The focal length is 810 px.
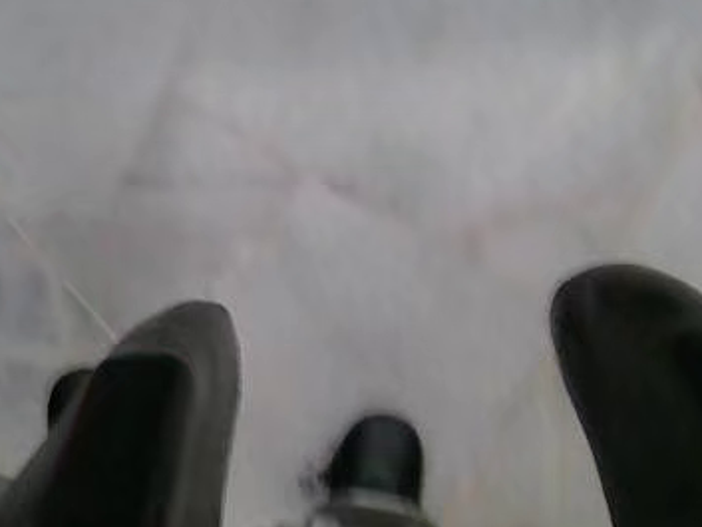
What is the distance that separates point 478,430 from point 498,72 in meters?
0.28

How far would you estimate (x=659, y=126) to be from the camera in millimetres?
649

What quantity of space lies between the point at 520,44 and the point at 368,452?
34.6cm

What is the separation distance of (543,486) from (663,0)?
1.291 feet

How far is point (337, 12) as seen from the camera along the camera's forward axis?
66.5 cm

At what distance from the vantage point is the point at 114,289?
65.0cm

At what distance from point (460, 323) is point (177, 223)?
243 mm

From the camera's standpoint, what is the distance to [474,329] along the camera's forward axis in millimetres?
639

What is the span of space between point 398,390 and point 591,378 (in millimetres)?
549

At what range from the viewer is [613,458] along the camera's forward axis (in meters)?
0.09

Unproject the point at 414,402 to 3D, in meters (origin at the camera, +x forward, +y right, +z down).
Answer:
(0.636, 0.049, 0.111)

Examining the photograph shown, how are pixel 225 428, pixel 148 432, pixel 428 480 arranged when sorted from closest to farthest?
pixel 148 432
pixel 225 428
pixel 428 480

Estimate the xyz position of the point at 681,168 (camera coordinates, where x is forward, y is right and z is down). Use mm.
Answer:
(646, 255, -74)

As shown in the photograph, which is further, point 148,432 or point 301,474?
point 301,474

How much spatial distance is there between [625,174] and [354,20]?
24.8 cm

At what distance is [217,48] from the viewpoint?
2.185 feet

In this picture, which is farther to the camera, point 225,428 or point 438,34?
point 438,34

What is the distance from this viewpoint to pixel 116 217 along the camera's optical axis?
655mm

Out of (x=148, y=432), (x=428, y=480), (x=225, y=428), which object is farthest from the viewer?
(x=428, y=480)

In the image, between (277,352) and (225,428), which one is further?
(277,352)

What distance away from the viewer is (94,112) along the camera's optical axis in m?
0.66

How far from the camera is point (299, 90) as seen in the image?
2.168 feet

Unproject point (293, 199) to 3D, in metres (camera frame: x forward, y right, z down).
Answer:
(0.653, -0.048, -0.051)
